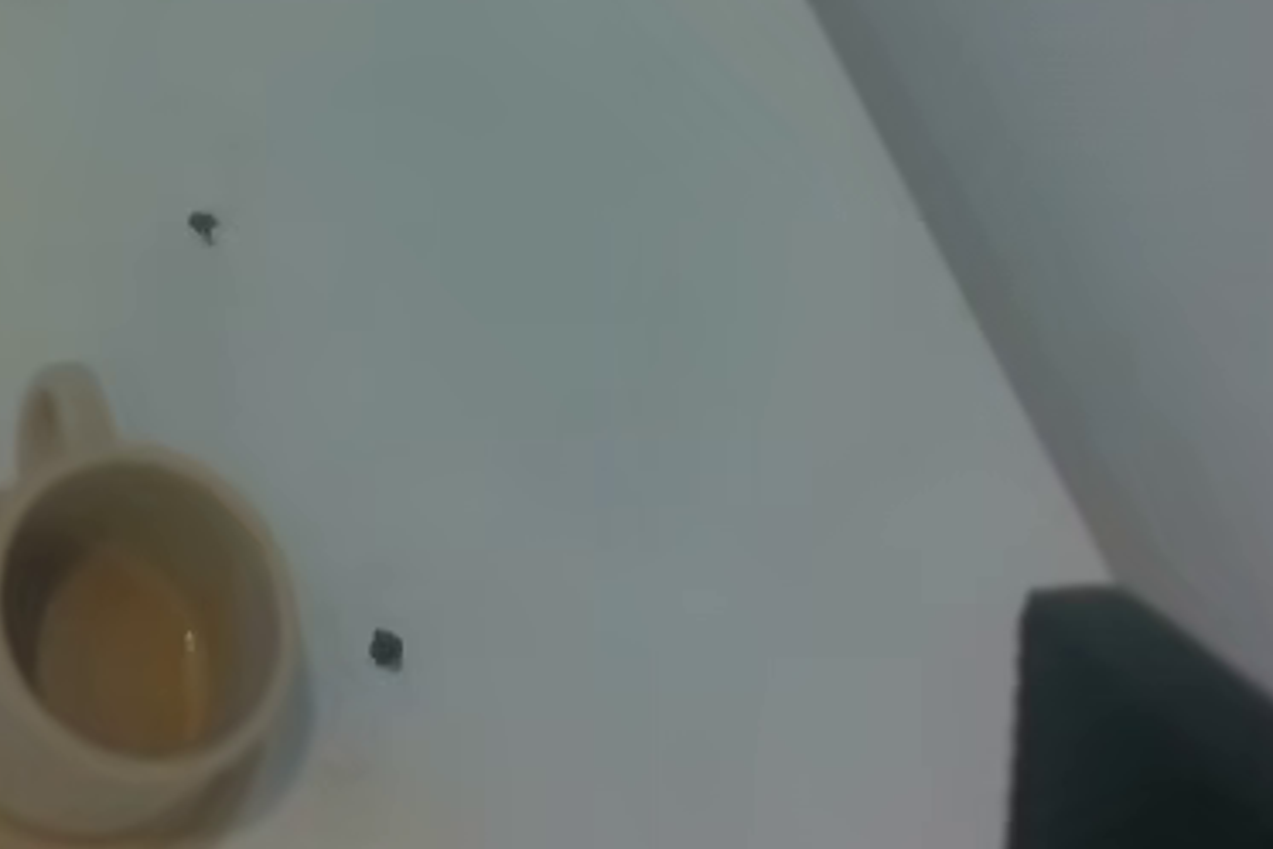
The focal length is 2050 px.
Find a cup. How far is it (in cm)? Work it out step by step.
Pixel: (107, 642)
Edge pixels: (9, 815), (203, 467)
Size in the image = sqrt((203 - 9)^2 + (815 - 467)^2) = 398 px
Real size: about 6.4 cm
Distance = focal length * real size / size in the image = 2050 * 6.4 / 398 = 33.0 cm
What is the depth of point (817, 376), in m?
0.505
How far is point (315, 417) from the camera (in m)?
0.425
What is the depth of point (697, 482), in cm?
46.8
